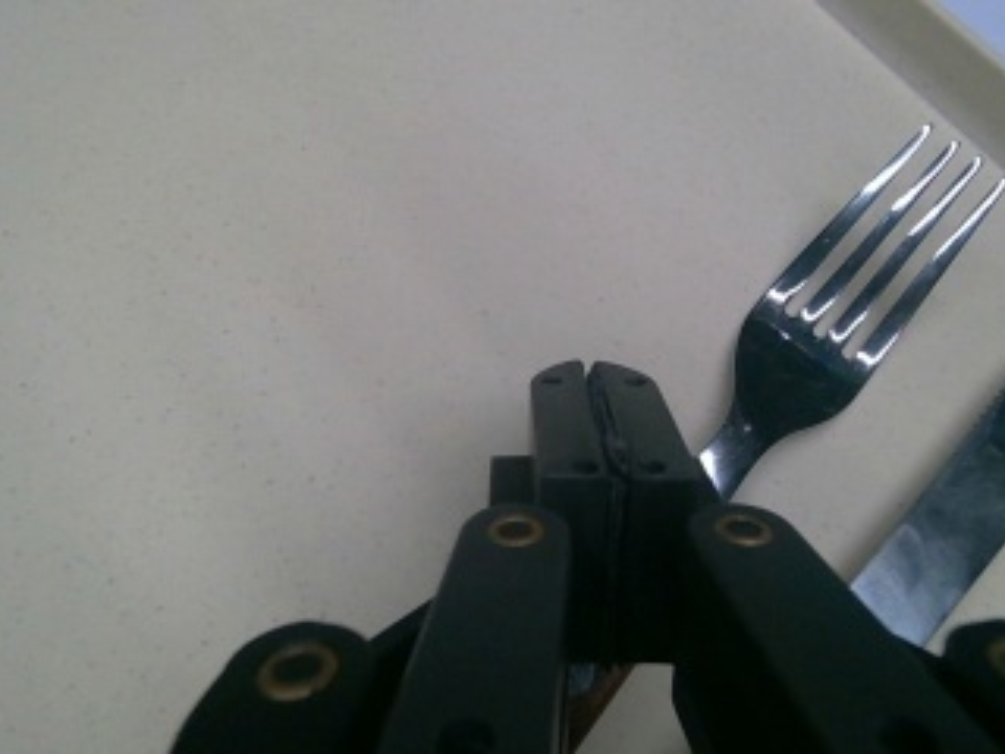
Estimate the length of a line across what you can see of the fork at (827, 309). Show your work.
Actual size ≈ 2.4 cm
Endpoints: (784, 277), (887, 354)
Size in the image = sqrt((887 - 784)^2 + (354 - 277)^2) = 129 px
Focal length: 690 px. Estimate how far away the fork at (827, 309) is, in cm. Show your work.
Distance from the camera = focal length * actual size / size in the image = 690 * 2.4 / 129 = 12.8 cm
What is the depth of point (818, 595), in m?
0.060
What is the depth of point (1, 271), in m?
0.115
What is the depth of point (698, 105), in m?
0.147
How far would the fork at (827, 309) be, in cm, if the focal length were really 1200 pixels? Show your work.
Distance from the camera = focal length * actual size / size in the image = 1200 * 2.4 / 129 = 22.3 cm
